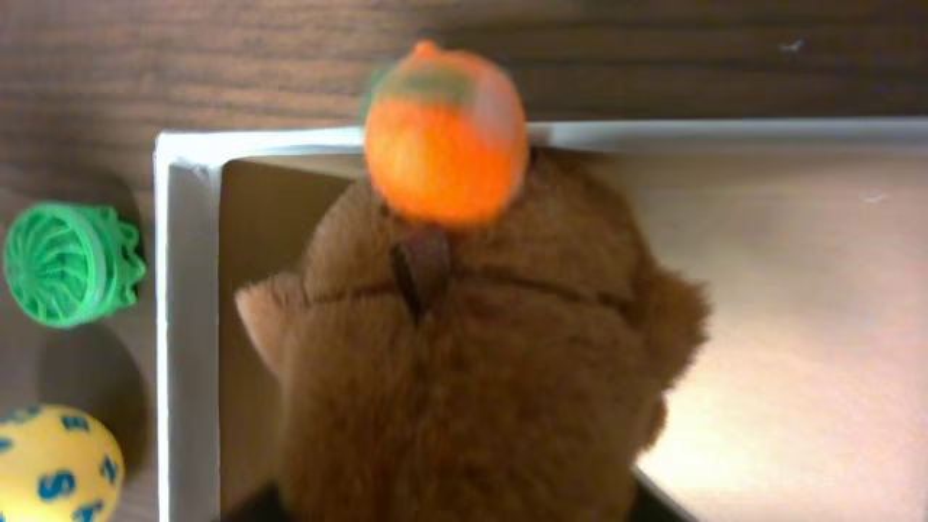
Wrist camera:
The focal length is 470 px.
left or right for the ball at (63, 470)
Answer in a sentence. Relative to the gripper, the ball at (63, 470) is on the left.
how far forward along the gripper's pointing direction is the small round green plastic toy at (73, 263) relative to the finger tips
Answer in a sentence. The along-axis distance from the fingertips to the small round green plastic toy at (73, 263) works out to 96 millimeters.
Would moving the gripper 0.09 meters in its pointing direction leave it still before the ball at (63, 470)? no
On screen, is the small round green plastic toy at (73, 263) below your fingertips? No.
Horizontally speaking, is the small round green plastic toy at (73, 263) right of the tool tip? no
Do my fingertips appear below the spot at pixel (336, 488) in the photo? No.
